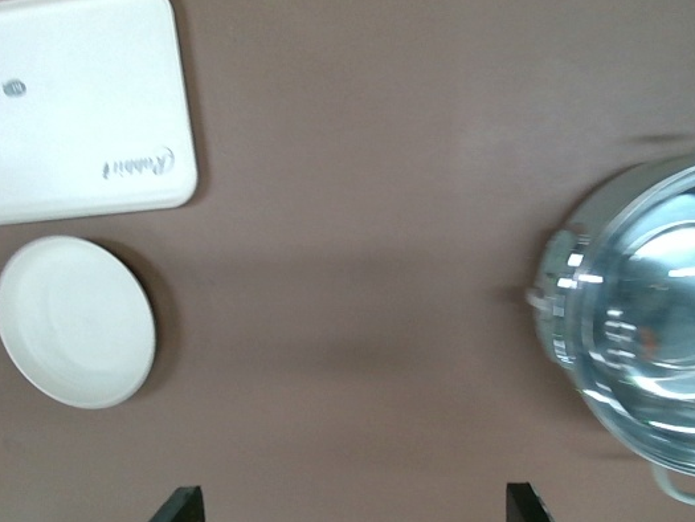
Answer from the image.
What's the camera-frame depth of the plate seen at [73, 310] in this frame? About 59.6 centimeters.
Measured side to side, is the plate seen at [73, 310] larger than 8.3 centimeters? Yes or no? Yes.
